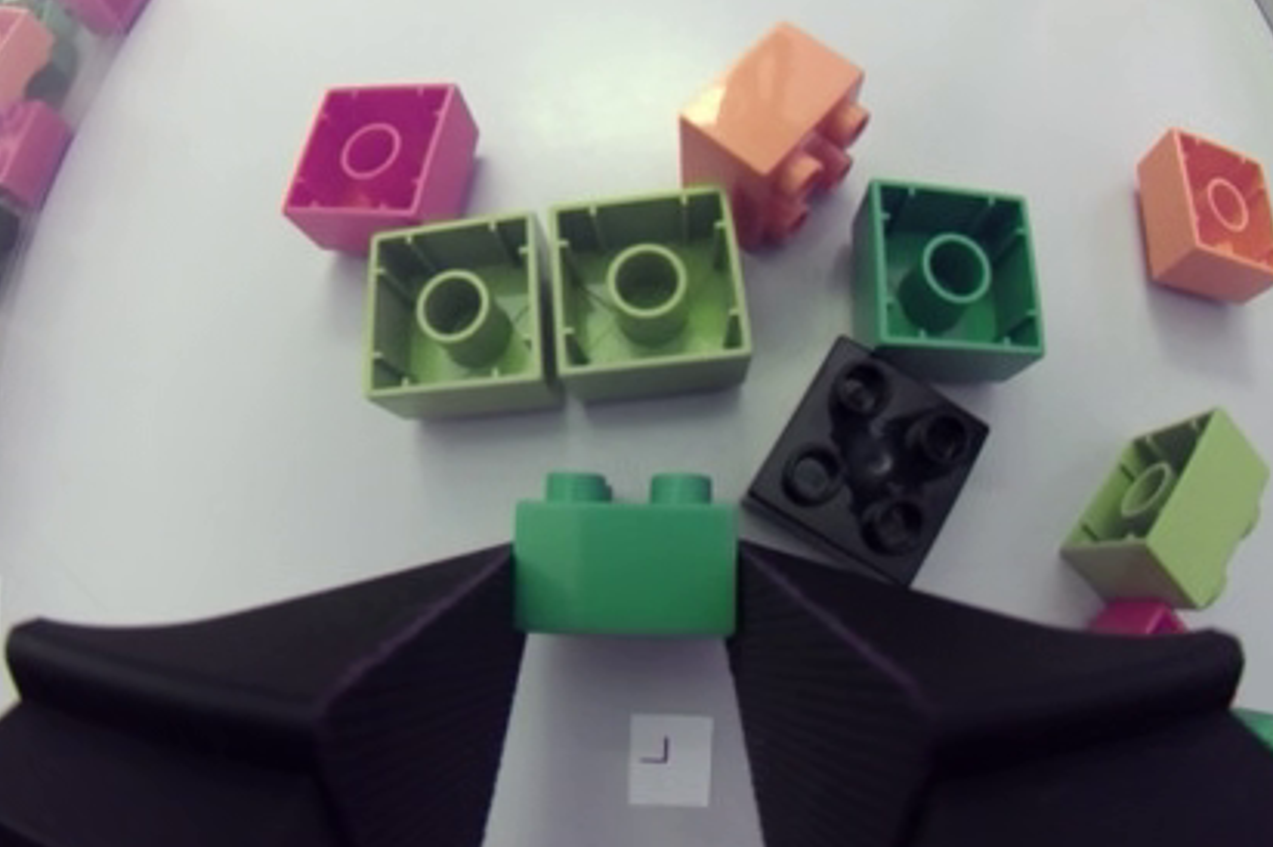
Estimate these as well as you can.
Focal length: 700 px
Sweeping the gripper from the image's right edge toward its left edge, which object does it meet first, the magenta brick at (x=375, y=162) or the green duplo brick at (x=628, y=554)?
(A) the magenta brick
(B) the green duplo brick
B
To tow the magenta brick at (x=375, y=162) toward the nearer side edge of the picture, do you pull it left?
(A) yes
(B) no
A
In a camera frame with z pointing forward, is the z-offset from the magenta brick at (x=375, y=162) to the green duplo brick at (x=628, y=554) negative or positive?
(A) positive
(B) negative
B
